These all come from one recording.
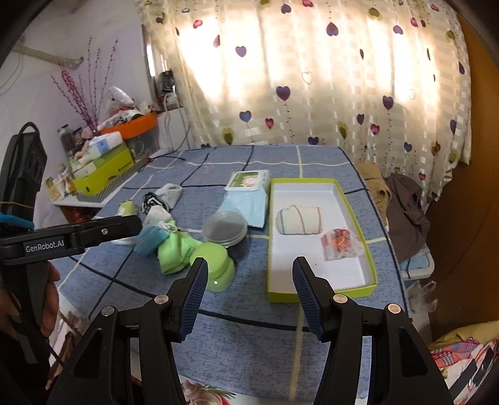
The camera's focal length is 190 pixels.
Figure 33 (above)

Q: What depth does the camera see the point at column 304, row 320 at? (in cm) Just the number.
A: 21.3
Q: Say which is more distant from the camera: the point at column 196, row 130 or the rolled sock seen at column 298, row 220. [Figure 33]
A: point at column 196, row 130
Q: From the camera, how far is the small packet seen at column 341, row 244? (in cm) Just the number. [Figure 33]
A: 26.8
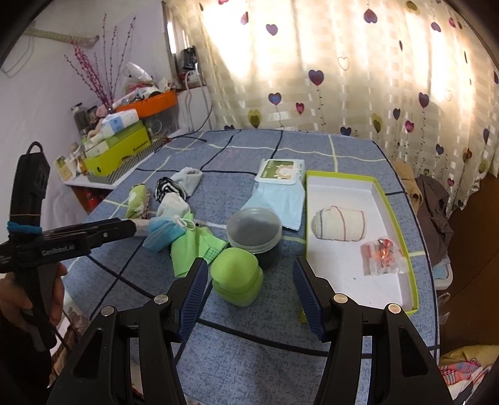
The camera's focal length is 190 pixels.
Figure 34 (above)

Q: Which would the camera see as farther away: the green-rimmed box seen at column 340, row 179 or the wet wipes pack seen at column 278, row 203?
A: green-rimmed box
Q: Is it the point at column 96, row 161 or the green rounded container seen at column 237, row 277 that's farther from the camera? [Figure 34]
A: point at column 96, row 161
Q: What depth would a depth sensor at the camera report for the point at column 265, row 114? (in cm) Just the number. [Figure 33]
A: 70.1
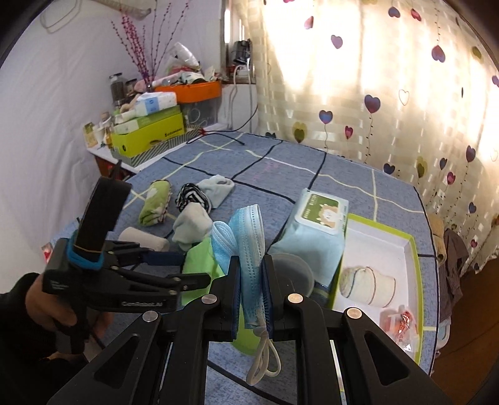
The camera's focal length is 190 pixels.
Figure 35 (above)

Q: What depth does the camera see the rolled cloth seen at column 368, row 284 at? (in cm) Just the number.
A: 19.7
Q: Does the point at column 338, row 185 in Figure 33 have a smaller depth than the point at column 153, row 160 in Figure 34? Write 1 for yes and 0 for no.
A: 1
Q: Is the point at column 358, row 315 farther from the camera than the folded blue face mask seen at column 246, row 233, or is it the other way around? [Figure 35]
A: folded blue face mask seen at column 246, row 233
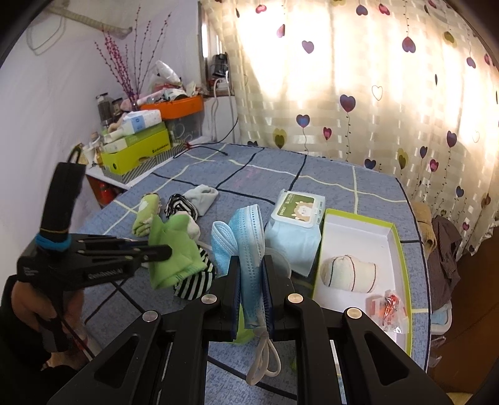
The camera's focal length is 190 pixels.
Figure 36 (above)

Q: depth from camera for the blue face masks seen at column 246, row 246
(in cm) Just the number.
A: 11.9
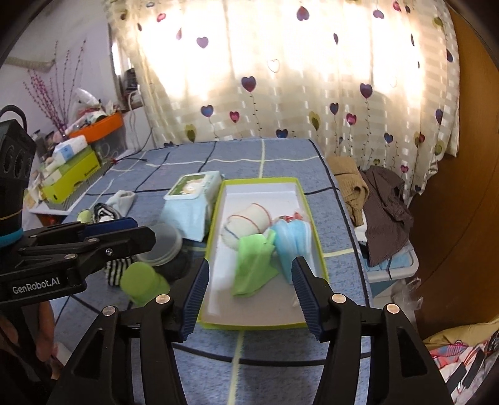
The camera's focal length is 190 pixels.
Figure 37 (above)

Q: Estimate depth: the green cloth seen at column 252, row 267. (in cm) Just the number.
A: 24.2
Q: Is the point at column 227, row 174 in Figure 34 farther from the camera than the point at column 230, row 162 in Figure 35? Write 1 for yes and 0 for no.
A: 0
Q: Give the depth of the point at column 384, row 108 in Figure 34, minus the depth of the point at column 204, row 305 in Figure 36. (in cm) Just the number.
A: 41.2
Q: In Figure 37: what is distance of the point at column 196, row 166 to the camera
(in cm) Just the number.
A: 52.9
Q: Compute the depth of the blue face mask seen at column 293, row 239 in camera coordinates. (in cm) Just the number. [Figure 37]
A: 24.4
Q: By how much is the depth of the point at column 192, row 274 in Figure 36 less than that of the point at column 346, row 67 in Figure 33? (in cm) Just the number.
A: 25.5
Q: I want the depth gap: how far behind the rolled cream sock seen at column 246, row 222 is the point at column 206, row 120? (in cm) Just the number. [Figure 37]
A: 36.3
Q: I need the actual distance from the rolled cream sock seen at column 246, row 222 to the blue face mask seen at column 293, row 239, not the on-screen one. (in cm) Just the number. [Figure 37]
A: 7.2
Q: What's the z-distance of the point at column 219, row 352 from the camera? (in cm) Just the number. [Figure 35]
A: 18.1
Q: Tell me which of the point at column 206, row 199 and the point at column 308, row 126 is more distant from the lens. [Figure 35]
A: point at column 308, row 126
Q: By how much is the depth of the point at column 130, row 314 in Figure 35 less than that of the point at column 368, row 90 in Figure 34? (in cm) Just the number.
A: 28.4
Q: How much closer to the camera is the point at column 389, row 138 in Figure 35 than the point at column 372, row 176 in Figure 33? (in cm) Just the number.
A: 10.3
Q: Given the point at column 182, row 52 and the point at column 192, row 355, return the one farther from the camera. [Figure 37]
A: point at column 182, row 52
